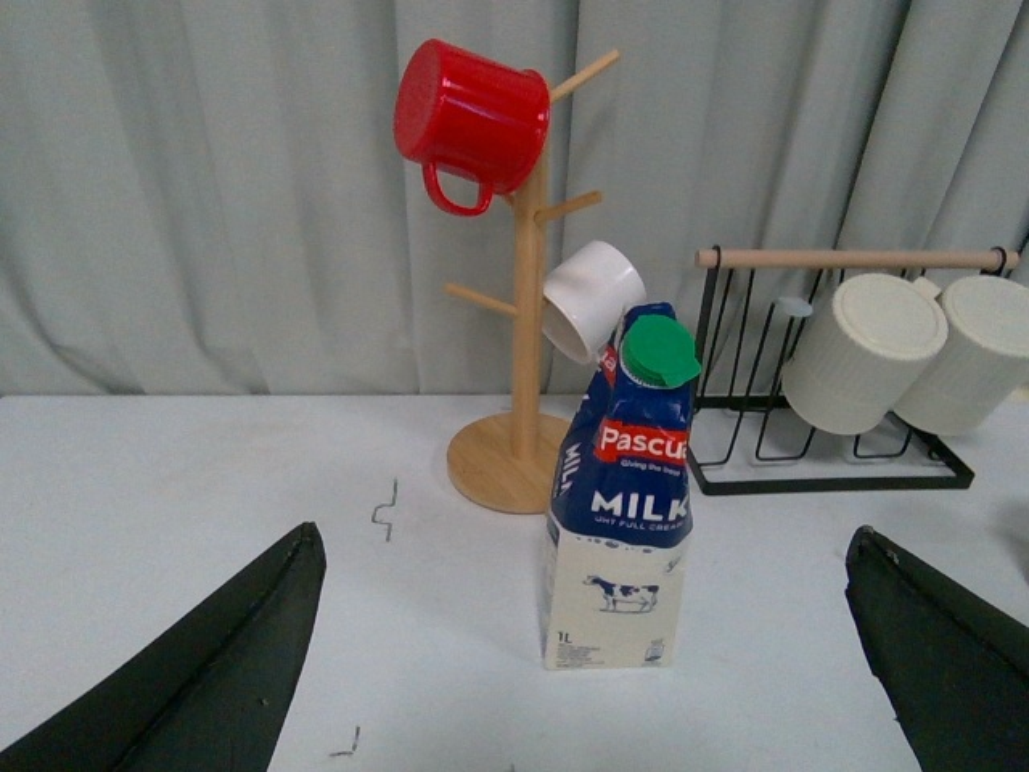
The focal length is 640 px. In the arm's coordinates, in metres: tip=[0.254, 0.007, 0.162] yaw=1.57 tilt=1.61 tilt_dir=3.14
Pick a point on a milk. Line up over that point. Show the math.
Milk: at (623, 499)
Where the gripper would land: below the picture
Error right in the picture ~ 0.044 m
Error up in the picture ~ 0.153 m
Picture right, in the arm's axes = (cos(yaw), sin(yaw)) = (cos(1.57), sin(1.57)) = (0.001, 1.000)
Picture up, in the arm's axes = (-sin(yaw), cos(yaw)) = (-1.000, 0.001)
Move = error right * picture right + error up * picture up = 0.044 * (0.001, 1.000) + 0.153 * (-1.000, 0.001) = (-0.153, 0.044) m
Goal = tip + move = (0.254, 0.007) + (-0.153, 0.044) = (0.101, 0.051) m
Distance to move = sqrt((-0.153)**2 + 0.044**2) = 0.159 m
Lined up already (within 0.02 m)? 0.159 >= 0.02, so no
